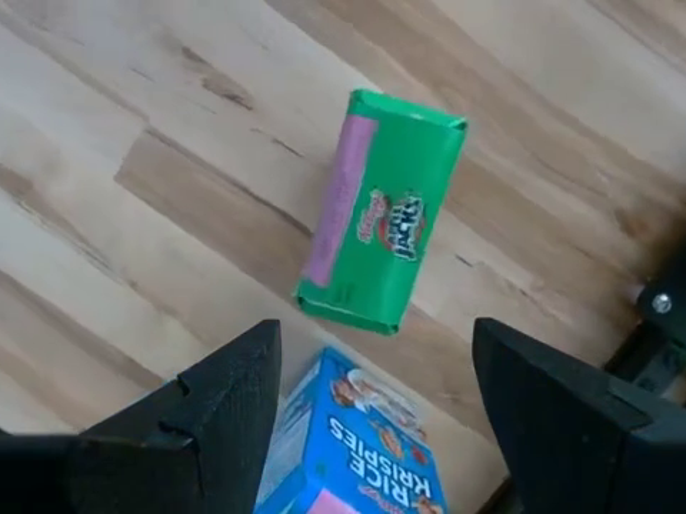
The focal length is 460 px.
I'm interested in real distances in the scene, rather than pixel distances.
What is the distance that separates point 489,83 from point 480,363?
202 mm

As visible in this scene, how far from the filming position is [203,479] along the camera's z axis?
6.2 cm

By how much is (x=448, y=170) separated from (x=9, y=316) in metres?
0.29

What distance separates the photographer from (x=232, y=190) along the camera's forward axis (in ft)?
0.89

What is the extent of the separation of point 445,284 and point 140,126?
201 millimetres

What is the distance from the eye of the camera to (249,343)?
0.09 meters

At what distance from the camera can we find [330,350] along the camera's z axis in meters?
0.28

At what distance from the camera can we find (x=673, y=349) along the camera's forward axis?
251mm

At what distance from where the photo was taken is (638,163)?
26.0 centimetres

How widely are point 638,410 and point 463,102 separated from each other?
0.22 meters

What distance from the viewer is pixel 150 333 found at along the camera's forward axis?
0.941 feet

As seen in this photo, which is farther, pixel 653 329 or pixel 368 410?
pixel 653 329

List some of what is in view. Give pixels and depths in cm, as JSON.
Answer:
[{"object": "blue box", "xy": [352, 450], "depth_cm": 19.8}, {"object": "green box", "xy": [382, 214], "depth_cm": 14.3}]

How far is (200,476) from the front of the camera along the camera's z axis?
6.1 cm

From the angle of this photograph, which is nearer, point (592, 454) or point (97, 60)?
point (592, 454)

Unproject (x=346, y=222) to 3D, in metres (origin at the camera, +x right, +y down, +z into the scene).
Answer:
(0.001, -0.011, 0.145)

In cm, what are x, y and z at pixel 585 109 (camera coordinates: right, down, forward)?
(13.4, -8.2, 25.6)

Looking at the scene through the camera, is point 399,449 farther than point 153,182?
No
